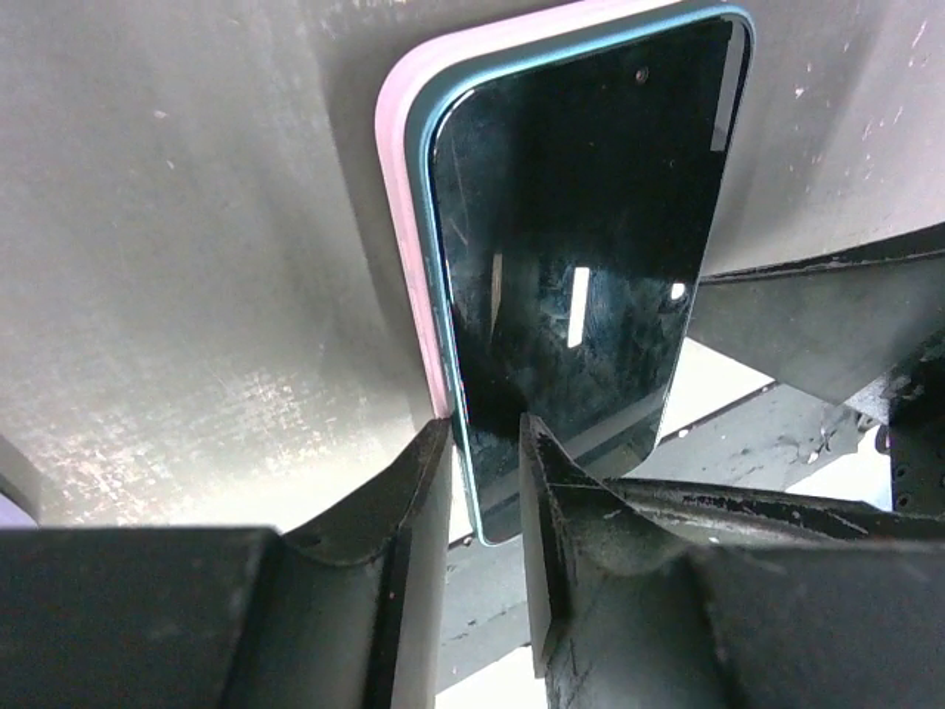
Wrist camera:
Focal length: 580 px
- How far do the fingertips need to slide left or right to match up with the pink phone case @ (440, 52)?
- 0.3 inches to the left
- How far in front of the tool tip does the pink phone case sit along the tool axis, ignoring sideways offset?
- 0.6 inches
